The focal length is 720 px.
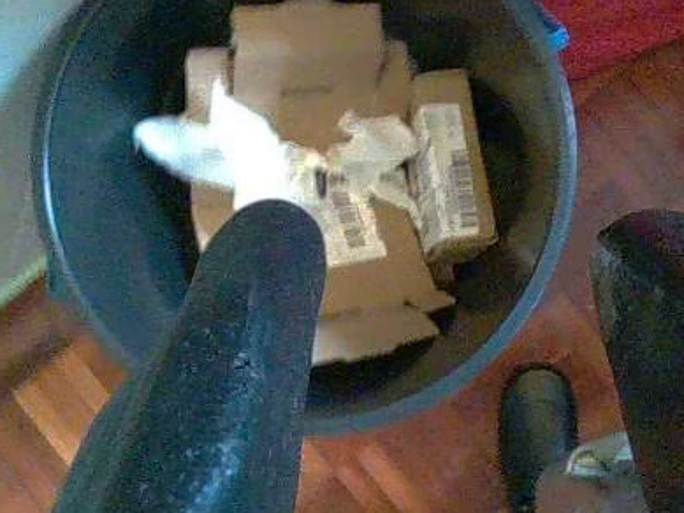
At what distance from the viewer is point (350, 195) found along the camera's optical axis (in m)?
0.456

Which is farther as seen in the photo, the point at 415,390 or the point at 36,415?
the point at 36,415

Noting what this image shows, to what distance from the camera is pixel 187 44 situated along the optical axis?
44.5cm

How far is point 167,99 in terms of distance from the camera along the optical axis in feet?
1.495

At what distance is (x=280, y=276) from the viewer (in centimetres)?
8.3

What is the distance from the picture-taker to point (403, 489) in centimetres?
64.8

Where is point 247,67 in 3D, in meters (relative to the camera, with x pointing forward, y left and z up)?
(0.432, 0.057, 0.115)

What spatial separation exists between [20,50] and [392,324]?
0.251 m

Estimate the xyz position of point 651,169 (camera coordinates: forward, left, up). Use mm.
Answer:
(629, -285, 80)

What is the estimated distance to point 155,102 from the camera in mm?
447

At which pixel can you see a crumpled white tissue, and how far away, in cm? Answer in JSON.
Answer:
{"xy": [236, 146], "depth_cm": 44.5}

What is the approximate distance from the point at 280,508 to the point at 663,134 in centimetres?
64.5

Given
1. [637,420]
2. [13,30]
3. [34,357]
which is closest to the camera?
[637,420]

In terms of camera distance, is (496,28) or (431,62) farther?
(431,62)

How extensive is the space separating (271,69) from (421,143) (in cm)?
10.2

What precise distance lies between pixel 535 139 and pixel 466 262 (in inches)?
3.92

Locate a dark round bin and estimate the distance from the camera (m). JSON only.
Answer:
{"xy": [106, 262], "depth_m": 0.404}

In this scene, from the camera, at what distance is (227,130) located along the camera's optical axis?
0.443 m

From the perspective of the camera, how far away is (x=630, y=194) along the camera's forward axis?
633 mm
